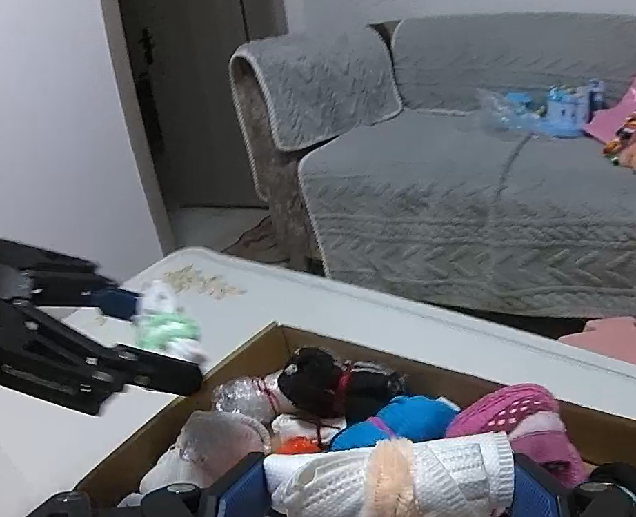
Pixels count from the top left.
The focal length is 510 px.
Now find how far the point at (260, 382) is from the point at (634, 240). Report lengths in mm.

roughly 810mm

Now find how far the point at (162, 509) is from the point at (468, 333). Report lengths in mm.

roughly 394mm

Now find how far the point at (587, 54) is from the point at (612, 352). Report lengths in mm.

roughly 970mm

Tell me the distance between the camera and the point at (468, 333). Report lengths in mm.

roughly 442mm

